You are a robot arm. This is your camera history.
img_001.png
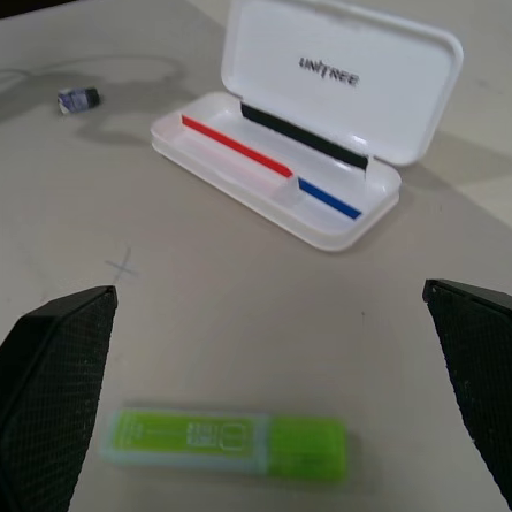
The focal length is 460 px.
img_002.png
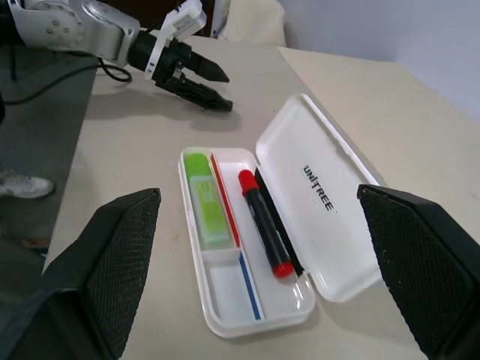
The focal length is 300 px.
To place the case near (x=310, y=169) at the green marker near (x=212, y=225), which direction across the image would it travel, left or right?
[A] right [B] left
B
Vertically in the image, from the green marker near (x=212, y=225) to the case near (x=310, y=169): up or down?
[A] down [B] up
B
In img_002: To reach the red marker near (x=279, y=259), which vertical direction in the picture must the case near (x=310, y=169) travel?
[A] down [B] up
A
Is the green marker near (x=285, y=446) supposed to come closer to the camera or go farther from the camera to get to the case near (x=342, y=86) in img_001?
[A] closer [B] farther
B
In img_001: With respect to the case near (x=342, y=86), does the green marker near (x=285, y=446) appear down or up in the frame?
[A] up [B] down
B
